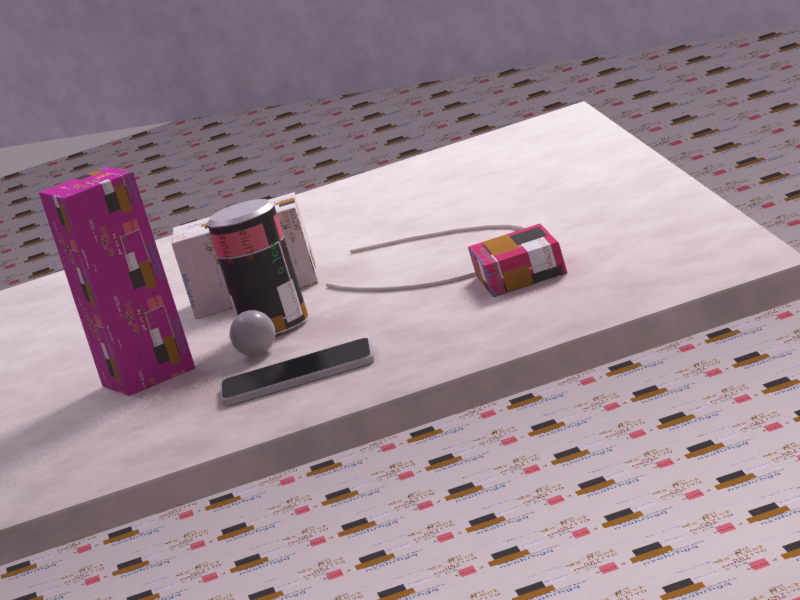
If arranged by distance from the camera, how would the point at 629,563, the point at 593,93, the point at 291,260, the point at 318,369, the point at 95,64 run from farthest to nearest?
the point at 95,64 → the point at 593,93 → the point at 629,563 → the point at 291,260 → the point at 318,369

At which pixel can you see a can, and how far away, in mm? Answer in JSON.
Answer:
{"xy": [258, 263], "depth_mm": 3111}

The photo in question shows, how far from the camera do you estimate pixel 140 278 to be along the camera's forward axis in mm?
3075

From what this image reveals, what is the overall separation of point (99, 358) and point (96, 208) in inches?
6.14

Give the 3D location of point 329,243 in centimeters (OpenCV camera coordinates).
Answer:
(-7.3, -5.9, 342.8)

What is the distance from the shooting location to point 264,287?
10.226ft

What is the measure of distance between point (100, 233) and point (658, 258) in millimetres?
514

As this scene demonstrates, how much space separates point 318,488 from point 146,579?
12.16 inches

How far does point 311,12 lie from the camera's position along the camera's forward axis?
735.8cm

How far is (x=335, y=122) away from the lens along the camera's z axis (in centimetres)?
713.5

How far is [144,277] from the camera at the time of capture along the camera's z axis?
3.08 metres

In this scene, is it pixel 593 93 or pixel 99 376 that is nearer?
pixel 99 376

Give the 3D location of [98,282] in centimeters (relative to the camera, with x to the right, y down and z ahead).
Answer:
(-27.9, -1.6, 305.7)

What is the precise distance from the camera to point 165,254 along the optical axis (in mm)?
3595

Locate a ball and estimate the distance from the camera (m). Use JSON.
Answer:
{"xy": [252, 333], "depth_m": 3.065}

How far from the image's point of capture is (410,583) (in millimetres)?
4236

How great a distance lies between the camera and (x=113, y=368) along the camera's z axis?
309.1 cm

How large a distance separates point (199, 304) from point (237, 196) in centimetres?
344.0

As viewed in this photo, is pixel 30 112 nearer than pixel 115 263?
No
